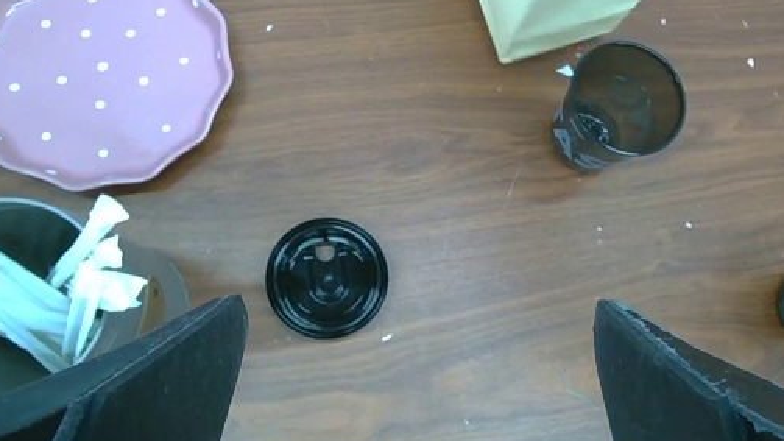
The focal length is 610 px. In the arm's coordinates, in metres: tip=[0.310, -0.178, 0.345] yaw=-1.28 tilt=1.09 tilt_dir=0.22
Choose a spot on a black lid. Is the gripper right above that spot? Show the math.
Black lid: at (328, 276)
Where the gripper would land: (375, 348)
Error right in the picture ~ -0.037 m
Error up in the picture ~ 0.053 m
Picture right, in the arm's axes = (cos(yaw), sin(yaw)) = (cos(-1.28), sin(-1.28)) = (0.287, -0.958)
Picture up, in the arm's axes = (-sin(yaw), cos(yaw)) = (0.958, 0.287)
Move = error right * picture right + error up * picture up = -0.037 * (0.287, -0.958) + 0.053 * (0.958, 0.287) = (0.040, 0.051) m
New position = tip + move = (0.310, -0.178) + (0.040, 0.051) = (0.350, -0.127) m
Length of the move = sqrt(0.040**2 + 0.051**2) = 0.065 m
Lined up (within 0.02 m)? 0.065 >= 0.02, so no
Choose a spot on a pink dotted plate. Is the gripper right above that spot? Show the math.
Pink dotted plate: at (92, 67)
Where the gripper would land: (375, 348)
Error right in the picture ~ -0.225 m
Error up in the picture ~ 0.210 m
Picture right, in the arm's axes = (cos(yaw), sin(yaw)) = (cos(-1.28), sin(-1.28)) = (0.287, -0.958)
Picture up, in the arm's axes = (-sin(yaw), cos(yaw)) = (0.958, 0.287)
Move = error right * picture right + error up * picture up = -0.225 * (0.287, -0.958) + 0.210 * (0.958, 0.287) = (0.137, 0.276) m
New position = tip + move = (0.310, -0.178) + (0.137, 0.276) = (0.447, 0.098) m
Length of the move = sqrt(0.137**2 + 0.276**2) = 0.308 m
Lined up (within 0.02 m)? 0.308 >= 0.02, so no
